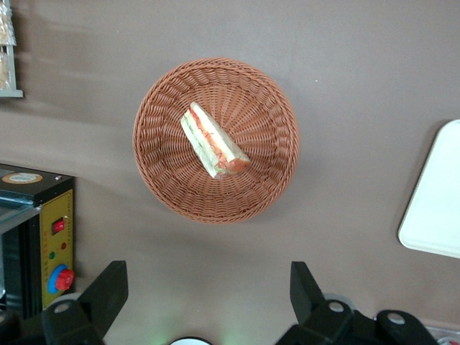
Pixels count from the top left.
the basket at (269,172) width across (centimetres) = 28.9
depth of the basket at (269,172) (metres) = 0.530
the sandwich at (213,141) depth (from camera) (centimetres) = 43.8
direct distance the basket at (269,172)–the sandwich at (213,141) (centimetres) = 14.4
